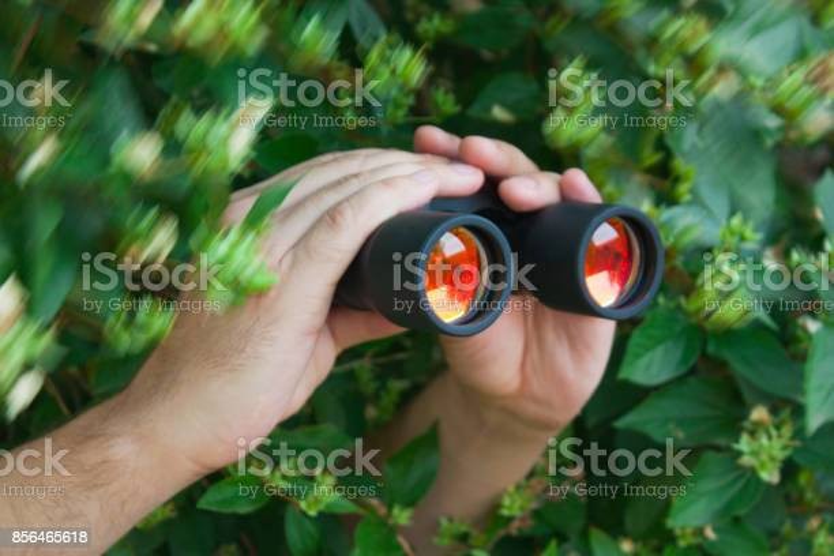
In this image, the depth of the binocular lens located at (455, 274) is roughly 0.677 metres.
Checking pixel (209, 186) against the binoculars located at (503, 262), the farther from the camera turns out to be the binoculars located at (503, 262).
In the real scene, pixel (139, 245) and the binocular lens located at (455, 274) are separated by 0.176 metres, point to point.
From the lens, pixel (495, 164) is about 0.720 metres away.
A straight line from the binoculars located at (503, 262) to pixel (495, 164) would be 0.071 metres long.
